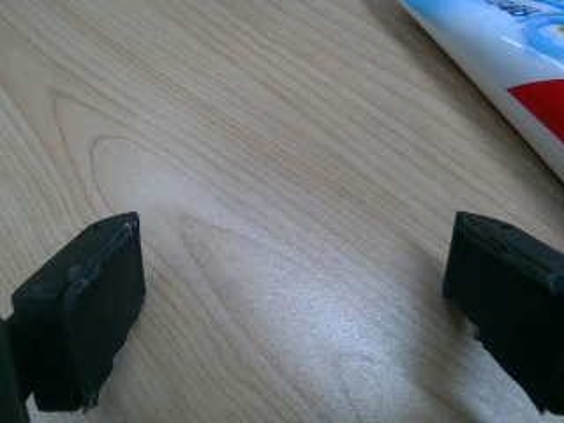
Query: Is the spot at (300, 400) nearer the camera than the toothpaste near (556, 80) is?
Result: Yes.
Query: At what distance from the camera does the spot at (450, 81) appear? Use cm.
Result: 14.2
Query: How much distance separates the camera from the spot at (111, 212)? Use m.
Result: 0.112
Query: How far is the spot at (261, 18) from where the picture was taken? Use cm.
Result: 15.7
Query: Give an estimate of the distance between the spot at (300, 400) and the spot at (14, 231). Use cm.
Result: 9.3
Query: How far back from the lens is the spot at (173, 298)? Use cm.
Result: 10.0
